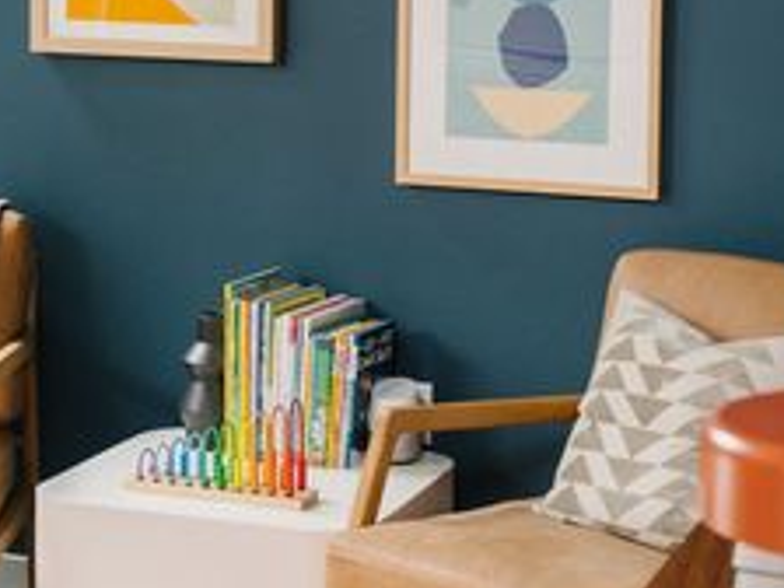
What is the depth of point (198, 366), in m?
4.375
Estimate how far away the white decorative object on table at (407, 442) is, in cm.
428.9
